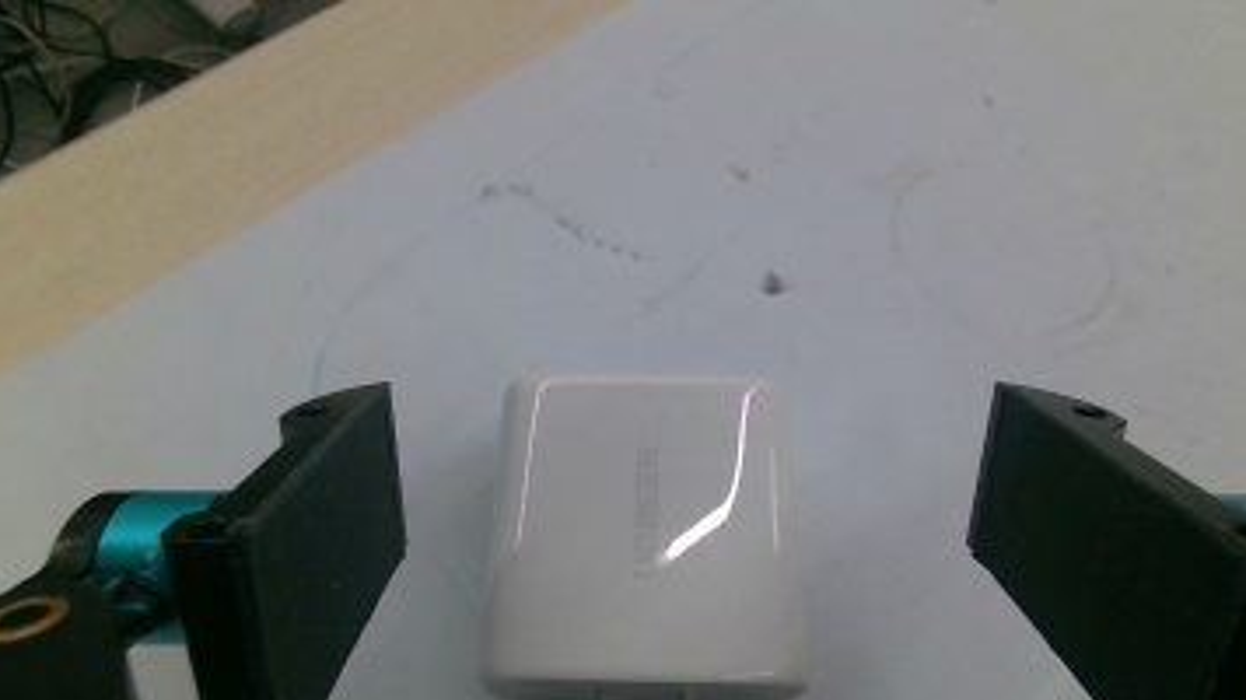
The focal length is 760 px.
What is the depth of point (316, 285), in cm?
16.6
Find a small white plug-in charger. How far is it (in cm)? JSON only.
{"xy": [649, 607], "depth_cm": 10.9}
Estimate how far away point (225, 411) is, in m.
0.152
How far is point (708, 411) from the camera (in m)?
0.123
